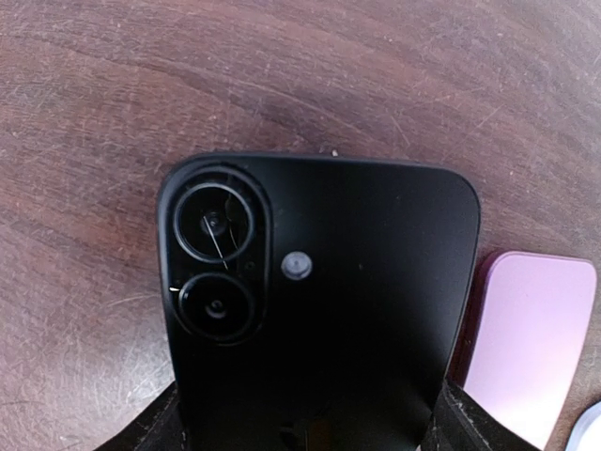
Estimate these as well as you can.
(1) To center the phone near (319, 282) on the gripper's axis, what sideways and vertical motion is required, in cm?
Solution: 0.1 cm right, 4.9 cm up.
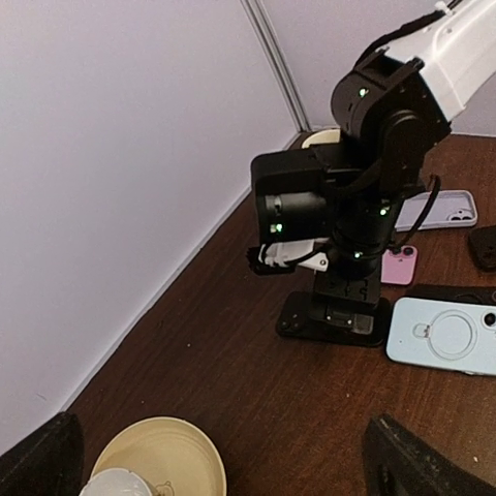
(2) To center the plate near (175, 460) on the gripper's axis, what sideways and vertical motion is required, in cm?
Solution: 5.8 cm left, 29.3 cm down.
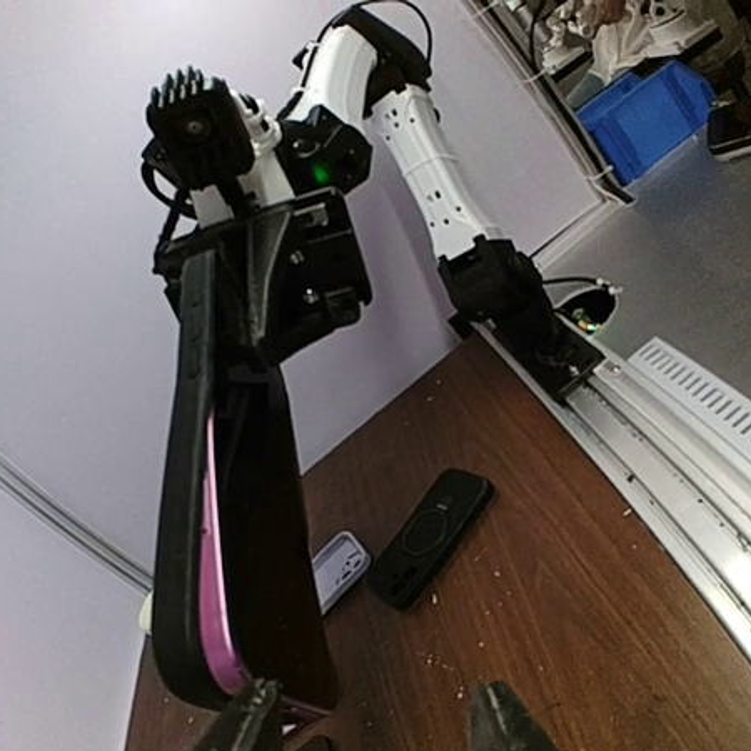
(3) To center the pink-edged phone near (217, 568) on the gripper's axis, what sideways and vertical motion is required, in cm?
Solution: 3.4 cm left, 1.0 cm up.
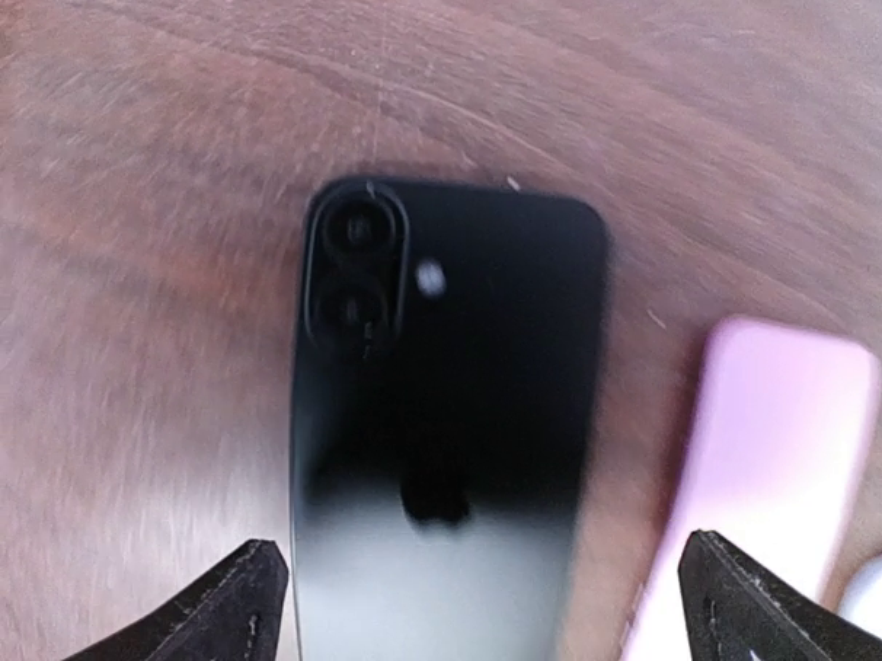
(4) To center the bare black phone near (444, 443) on the gripper's axis, what sideways and vertical motion is required, in cm?
Solution: 0.8 cm left, 1.1 cm up.
